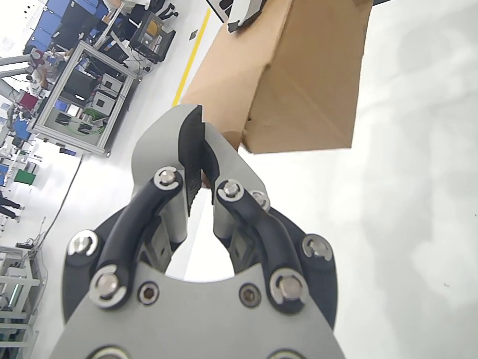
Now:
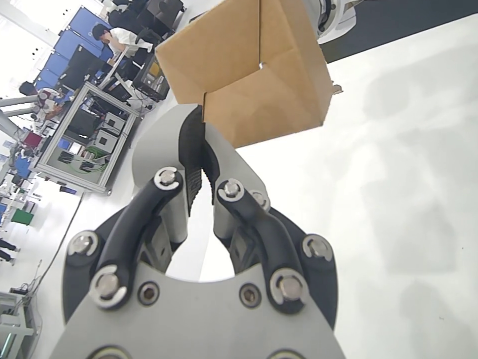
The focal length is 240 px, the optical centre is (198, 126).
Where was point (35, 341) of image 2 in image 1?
[41, 291]
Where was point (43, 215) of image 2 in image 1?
[45, 175]
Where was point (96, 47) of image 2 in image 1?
[90, 4]
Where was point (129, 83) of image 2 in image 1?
[126, 43]
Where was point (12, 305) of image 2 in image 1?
[18, 258]
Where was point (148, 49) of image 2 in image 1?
[145, 6]
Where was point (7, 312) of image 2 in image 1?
[14, 265]
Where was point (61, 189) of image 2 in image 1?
[61, 150]
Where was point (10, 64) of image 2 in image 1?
[1, 23]
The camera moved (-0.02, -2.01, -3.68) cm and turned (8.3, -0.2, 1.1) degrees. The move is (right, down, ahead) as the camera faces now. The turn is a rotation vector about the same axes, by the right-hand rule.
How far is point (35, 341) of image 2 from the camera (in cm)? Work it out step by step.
Same point in image 1: (41, 291)
Lens distortion: too large to triangulate
Depth by eye: about 261.6 cm
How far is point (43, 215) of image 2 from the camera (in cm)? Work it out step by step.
Same point in image 1: (45, 175)
Lens distortion: too large to triangulate
Depth by eye: about 518.3 cm
